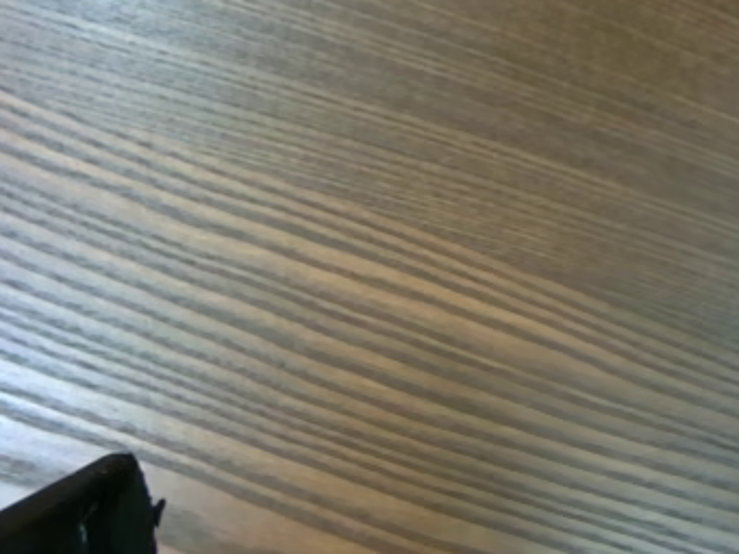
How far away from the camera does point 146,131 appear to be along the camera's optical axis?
23.4 cm

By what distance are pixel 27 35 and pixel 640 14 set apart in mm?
191

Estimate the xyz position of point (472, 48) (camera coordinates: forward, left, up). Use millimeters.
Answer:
(223, -33, 74)

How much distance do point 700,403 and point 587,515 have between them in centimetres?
6.0

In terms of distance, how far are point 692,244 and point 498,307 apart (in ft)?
0.236

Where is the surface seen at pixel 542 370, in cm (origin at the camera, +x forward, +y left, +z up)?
(24.6, -6.2, -3.3)

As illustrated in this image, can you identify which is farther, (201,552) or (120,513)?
(201,552)

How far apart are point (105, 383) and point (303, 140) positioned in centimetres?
10.4

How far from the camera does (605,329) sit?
9.50 inches

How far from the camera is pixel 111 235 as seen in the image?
24.2 centimetres

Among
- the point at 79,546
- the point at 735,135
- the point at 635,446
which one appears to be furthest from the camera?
the point at 635,446

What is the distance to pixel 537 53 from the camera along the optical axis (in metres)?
0.222

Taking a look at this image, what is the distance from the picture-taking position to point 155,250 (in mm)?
242

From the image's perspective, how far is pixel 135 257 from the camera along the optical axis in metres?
0.243

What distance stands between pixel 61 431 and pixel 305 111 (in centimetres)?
13.4

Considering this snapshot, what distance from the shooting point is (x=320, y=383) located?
250 millimetres

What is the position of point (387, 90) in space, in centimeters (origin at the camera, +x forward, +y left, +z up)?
(22.7, -0.7, 6.0)

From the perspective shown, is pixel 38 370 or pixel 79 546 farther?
pixel 38 370

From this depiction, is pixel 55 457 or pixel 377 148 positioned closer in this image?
pixel 377 148

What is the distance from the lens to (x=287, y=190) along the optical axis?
0.773 feet

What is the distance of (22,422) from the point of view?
0.257 m

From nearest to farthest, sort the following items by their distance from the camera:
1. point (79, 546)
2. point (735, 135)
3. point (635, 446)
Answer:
1. point (79, 546)
2. point (735, 135)
3. point (635, 446)
